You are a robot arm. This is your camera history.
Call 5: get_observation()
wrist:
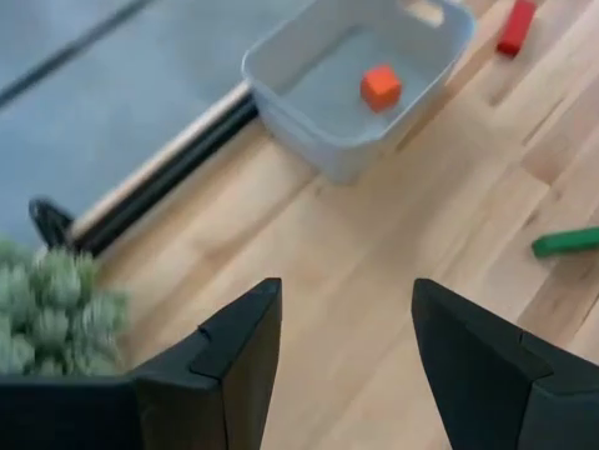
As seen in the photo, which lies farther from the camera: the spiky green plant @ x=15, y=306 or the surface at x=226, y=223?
Looks like the surface at x=226, y=223.
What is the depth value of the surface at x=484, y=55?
Roughly 44.7 cm.
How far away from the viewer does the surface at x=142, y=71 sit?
Roughly 161.8 cm from the viewpoint.
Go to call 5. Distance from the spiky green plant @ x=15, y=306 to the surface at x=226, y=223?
My estimate is 18.3 cm.
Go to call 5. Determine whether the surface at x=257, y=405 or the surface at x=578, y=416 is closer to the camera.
The surface at x=578, y=416.
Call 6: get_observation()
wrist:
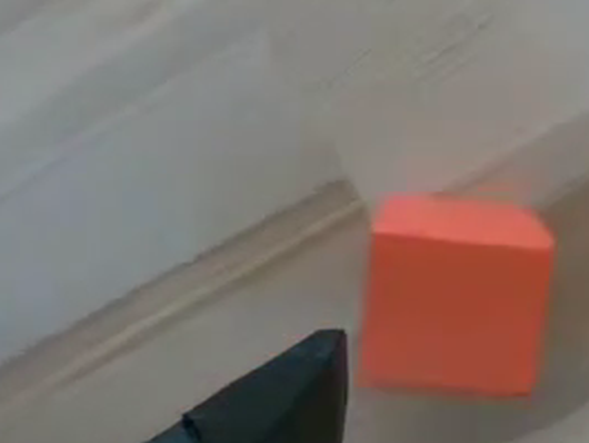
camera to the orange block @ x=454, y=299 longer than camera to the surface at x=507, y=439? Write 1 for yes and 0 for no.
0
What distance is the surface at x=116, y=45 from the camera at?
Somewhere near 14.6 cm.
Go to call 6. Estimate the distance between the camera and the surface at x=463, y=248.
The surface at x=463, y=248 sits about 11.2 cm away.
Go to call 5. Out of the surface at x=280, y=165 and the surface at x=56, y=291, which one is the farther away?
That's the surface at x=280, y=165.
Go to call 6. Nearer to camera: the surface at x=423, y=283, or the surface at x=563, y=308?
The surface at x=423, y=283.
